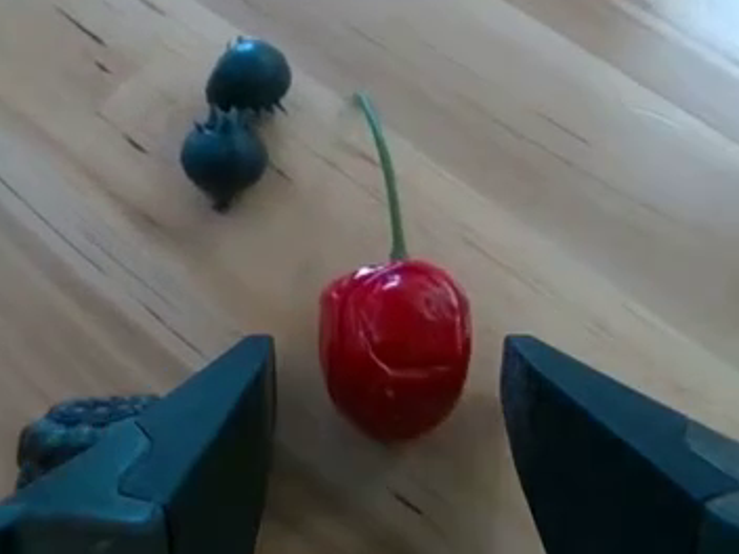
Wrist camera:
Question: What's the camera's distance to the red cherry @ <395, 345>? Use cm. Just the number.
Answer: 9.8

Question: Does the upright stem @ <389, 177> lie closer than 2 centimetres to the tips of the claw? Yes or no?
Answer: No

Question: I need to point straight at the red cherry @ <395, 345>. How much left/right, how much up/down? Use cm. Just the number. Positive means right and down.
Answer: (-0.1, -0.9)

